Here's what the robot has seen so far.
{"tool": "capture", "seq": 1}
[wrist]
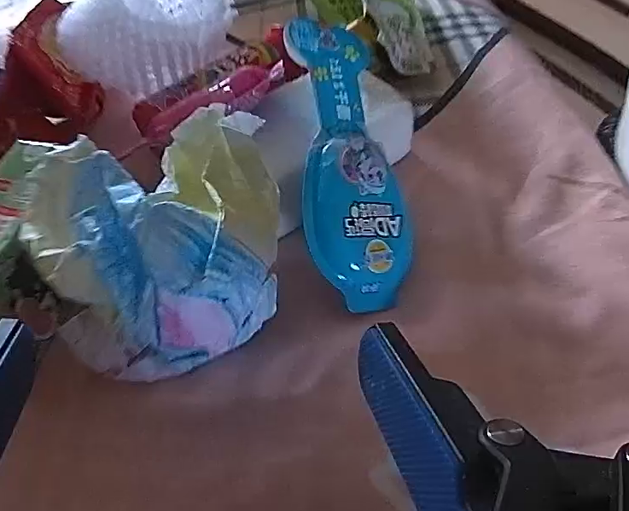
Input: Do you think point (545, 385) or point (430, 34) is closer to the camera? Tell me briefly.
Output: Going with point (545, 385).
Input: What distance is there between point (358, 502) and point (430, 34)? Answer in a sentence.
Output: It's about 23.7 centimetres.
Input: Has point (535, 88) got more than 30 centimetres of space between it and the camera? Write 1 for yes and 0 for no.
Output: 0
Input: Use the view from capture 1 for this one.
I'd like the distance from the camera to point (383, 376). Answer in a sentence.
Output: I'd say 10.0 centimetres.
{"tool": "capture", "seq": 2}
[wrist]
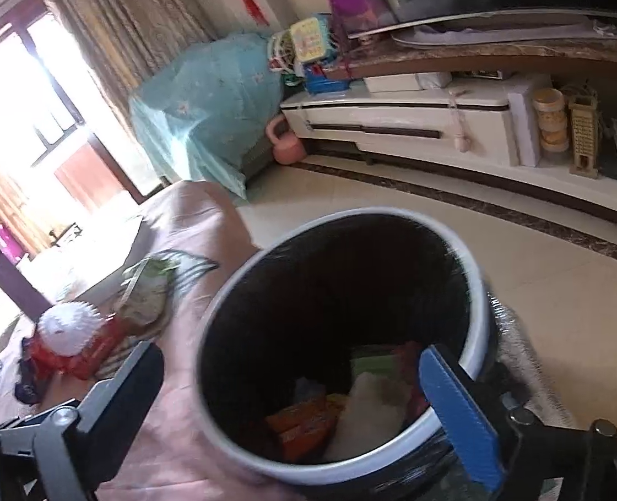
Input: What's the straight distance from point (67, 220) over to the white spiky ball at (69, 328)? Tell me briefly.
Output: Roughly 378.6 centimetres.
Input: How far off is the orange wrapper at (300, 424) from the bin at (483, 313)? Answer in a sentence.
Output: I get 15.9 centimetres.
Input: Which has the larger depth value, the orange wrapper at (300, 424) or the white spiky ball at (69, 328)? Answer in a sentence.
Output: The white spiky ball is the more distant one.
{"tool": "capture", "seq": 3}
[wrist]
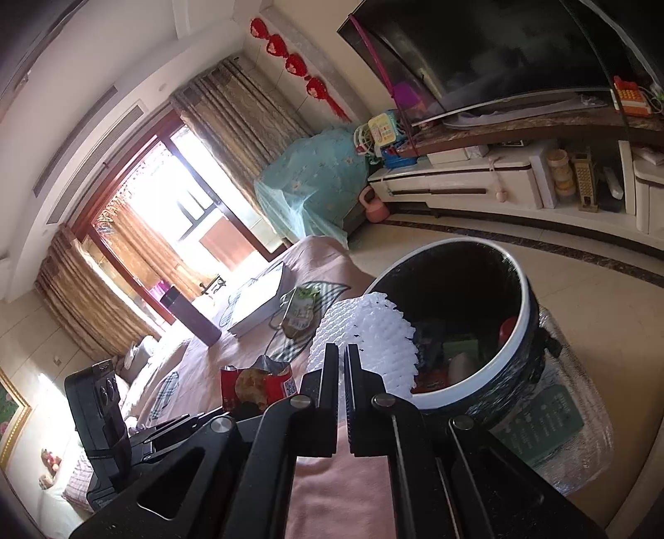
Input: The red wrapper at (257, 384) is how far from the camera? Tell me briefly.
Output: Approximately 19.1 centimetres.
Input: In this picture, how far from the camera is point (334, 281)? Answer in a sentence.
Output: That's 44.6 centimetres.
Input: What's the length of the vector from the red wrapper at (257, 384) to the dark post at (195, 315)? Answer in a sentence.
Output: My estimate is 52.7 centimetres.
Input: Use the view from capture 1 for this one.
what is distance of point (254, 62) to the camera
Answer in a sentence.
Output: It's about 23.2 centimetres away.
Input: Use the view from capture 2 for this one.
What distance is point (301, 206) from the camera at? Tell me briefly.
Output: Approximately 140.3 centimetres.
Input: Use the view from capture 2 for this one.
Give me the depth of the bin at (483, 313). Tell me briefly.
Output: 15.7 centimetres from the camera.
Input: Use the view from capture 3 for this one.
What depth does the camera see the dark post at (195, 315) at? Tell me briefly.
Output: Roughly 61.1 centimetres.
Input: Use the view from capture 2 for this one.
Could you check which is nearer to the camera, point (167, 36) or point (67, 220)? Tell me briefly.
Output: Point (167, 36), it seems.
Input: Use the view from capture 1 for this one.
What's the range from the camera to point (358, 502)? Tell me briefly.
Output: 13.4 centimetres.
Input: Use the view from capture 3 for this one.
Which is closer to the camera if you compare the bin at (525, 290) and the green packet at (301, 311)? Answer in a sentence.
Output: The bin is in front.
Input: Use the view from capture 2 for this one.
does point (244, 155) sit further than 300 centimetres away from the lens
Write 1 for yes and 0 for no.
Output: 0
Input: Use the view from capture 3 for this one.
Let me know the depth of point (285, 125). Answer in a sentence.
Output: It's 223.8 centimetres away.
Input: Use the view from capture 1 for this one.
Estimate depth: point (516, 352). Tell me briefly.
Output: Roughly 15.7 centimetres.
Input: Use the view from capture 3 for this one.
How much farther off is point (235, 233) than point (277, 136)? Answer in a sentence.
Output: Point (235, 233) sits 133.6 centimetres further back.
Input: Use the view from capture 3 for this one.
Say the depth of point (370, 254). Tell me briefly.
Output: Around 152.8 centimetres.
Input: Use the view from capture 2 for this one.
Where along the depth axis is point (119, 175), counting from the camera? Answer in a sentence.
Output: It's 231.6 centimetres away.
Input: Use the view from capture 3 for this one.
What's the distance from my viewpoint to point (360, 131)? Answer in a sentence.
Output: It's about 146.6 centimetres away.
